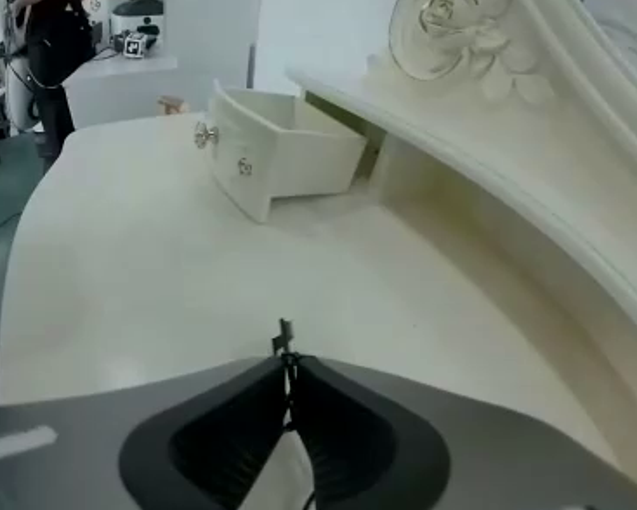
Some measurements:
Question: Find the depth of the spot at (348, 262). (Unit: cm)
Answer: 21.8 cm, roughly.

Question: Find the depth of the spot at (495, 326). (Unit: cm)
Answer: 19.9 cm, roughly.

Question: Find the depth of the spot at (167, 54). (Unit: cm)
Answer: 81.6 cm, roughly.

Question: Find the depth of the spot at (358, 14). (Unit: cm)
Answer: 36.9 cm, roughly.

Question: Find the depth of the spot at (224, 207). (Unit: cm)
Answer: 23.6 cm, roughly.

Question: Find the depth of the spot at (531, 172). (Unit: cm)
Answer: 18.9 cm, roughly.

